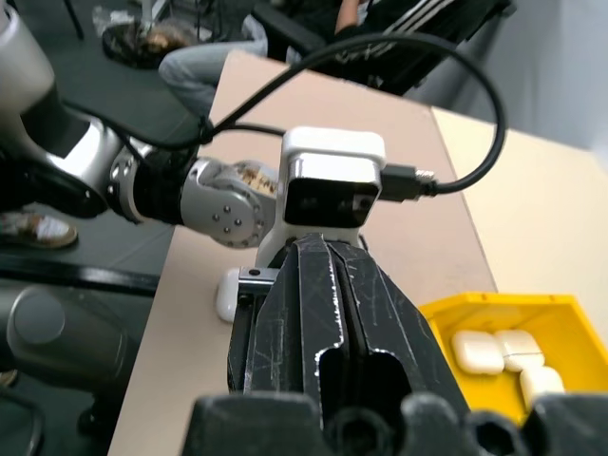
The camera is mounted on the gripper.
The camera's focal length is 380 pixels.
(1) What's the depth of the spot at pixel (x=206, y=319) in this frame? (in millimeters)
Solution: about 331mm
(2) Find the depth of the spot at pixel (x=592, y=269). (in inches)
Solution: about 21.1in
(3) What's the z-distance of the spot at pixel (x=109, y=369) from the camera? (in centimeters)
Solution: about 45.0cm
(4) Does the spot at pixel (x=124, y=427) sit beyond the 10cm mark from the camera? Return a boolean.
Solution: true
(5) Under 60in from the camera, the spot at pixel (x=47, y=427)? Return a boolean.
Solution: true
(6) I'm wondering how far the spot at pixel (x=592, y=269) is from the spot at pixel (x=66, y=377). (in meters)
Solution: about 0.702m
